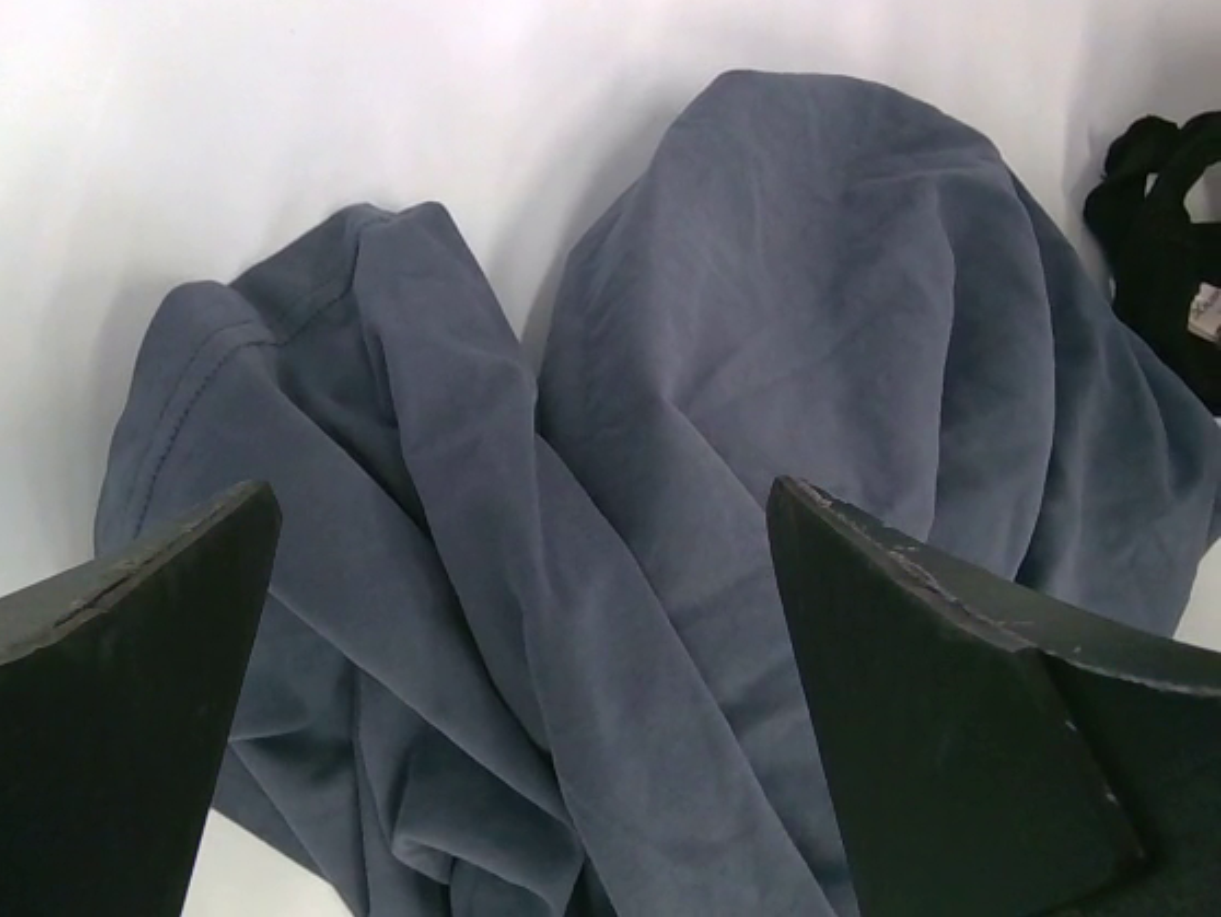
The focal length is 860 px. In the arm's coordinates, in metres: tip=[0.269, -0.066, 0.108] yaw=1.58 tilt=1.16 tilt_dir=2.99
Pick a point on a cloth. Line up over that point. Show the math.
Cloth: pixel (524, 701)
Going straight down, the gripper lands at: (445, 528)
Error right in the picture ≈ 0.017 m
Error up in the picture ≈ -0.038 m
Picture right, in the arm's axes = (cos(yaw), sin(yaw)) = (cos(1.58), sin(1.58)) = (-0.009, 1.000)
Picture up, in the arm's axes = (-sin(yaw), cos(yaw)) = (-1.000, -0.009)
Move = error right × picture right + error up × picture up = 0.017 × (-0.009, 1.000) + (-0.038) × (-1.000, -0.009) = (0.038, 0.017) m
New position = tip + move = (0.269, -0.066) + (0.038, 0.017) = (0.307, -0.049) m
Length of the move = √(0.038² + 0.017²) = 0.042 m
Already lined up (within 0.02 m)? 0.042 ≥ 0.02, so no
